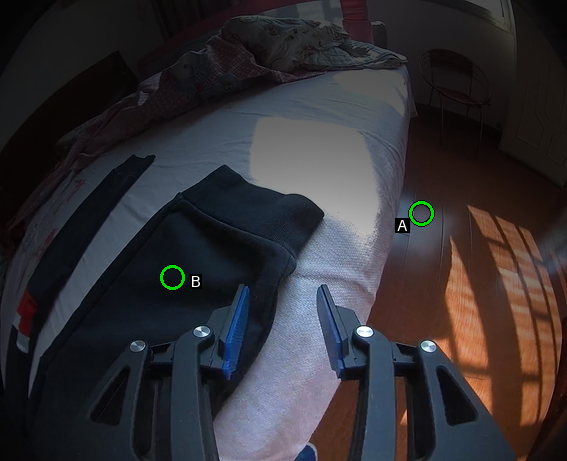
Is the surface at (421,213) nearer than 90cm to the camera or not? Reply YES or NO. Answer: YES.
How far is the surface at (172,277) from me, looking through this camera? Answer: 14.3cm.
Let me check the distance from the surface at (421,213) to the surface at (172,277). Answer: 80.3cm.
